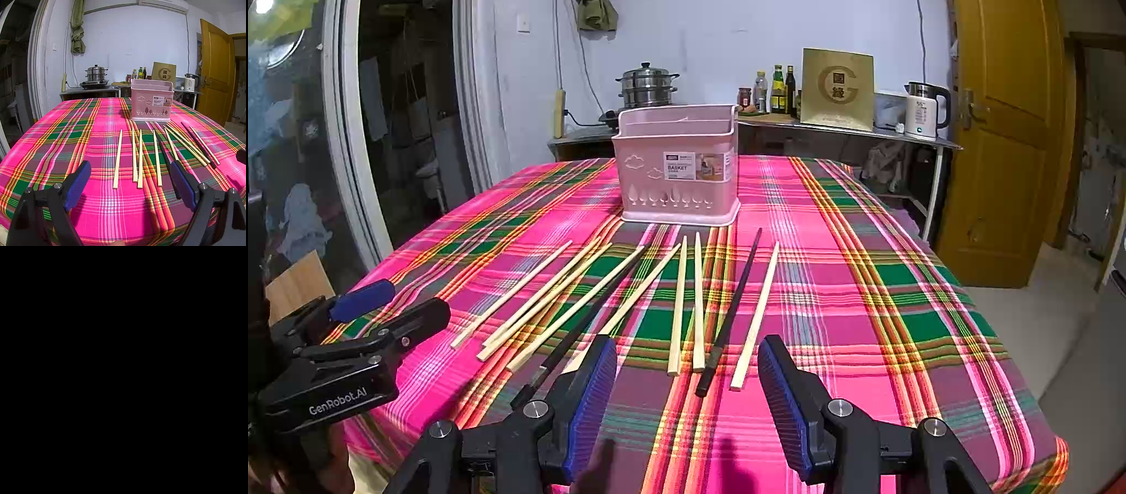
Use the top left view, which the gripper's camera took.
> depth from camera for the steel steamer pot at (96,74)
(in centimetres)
137 cm
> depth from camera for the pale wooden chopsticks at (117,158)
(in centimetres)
22 cm
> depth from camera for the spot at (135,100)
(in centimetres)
38 cm
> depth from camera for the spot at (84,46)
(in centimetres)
146 cm
